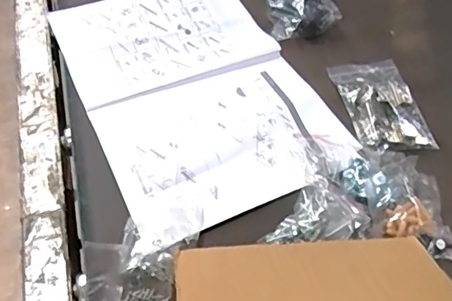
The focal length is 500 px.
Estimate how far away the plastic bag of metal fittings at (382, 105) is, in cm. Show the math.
Edges: (327, 68), (438, 149)
True size ≈ 18.1 cm
Apparent size = √((438 - 327)² + (149 - 68)²) = 137 px
Distance from the camera = focal length · true size / apparent size = 500 · 18.1 / 137 = 66.1 cm
